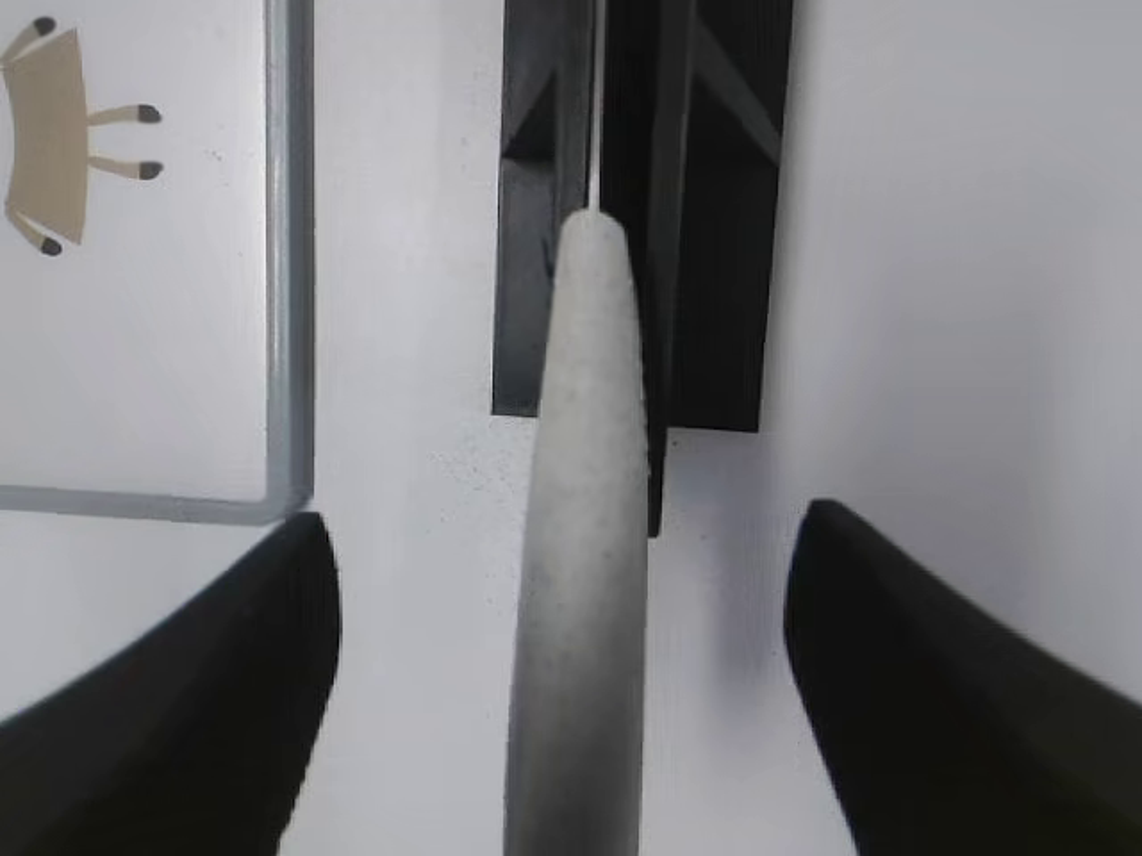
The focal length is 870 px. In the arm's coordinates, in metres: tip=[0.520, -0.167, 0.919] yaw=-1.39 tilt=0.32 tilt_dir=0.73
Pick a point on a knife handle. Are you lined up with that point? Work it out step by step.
Knife handle: at (582, 535)
Going straight down, the gripper lands at: (566, 579)
Offset right in the image ≈ 0.003 m
Offset up in the image ≈ 0.008 m
Image right, in the arm's axes = (cos(yaw), sin(yaw)) = (cos(-1.39), sin(-1.39)) = (0.180, -0.984)
Image up, in the arm's axes = (-sin(yaw), cos(yaw)) = (0.984, 0.180)
Move = offset right × image right + offset up × image up = 0.003 × (0.180, -0.984) + 0.008 × (0.984, 0.180) = (0.008, -0.002) m
New position = tip + move = (0.520, -0.167) + (0.008, -0.002) = (0.528, -0.169) m
Distance to move = √(0.008² + (-0.002)²) = 0.008 m
Lined up (within 0.02 m)? 0.008 < 0.02, so yes
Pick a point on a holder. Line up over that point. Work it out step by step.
Holder: at (712, 214)
Going straight down, the gripper lands at: (566, 579)
Offset right in the image ≈ 0.020 m
Offset up in the image ≈ 0.055 m
Image right, in the arm's axes = (cos(yaw), sin(yaw)) = (cos(-1.39), sin(-1.39)) = (0.180, -0.984)
Image up, in the arm's axes = (-sin(yaw), cos(yaw)) = (0.984, 0.180)
Move = offset right × image right + offset up × image up = 0.020 × (0.180, -0.984) + 0.055 × (0.984, 0.180) = (0.058, -0.010) m
New position = tip + move = (0.520, -0.167) + (0.058, -0.010) = (0.578, -0.177) m
Distance to move = √(0.058² + (-0.010)²) = 0.059 m
Lined up already (within 0.02 m)? 0.059 ≥ 0.02, so no
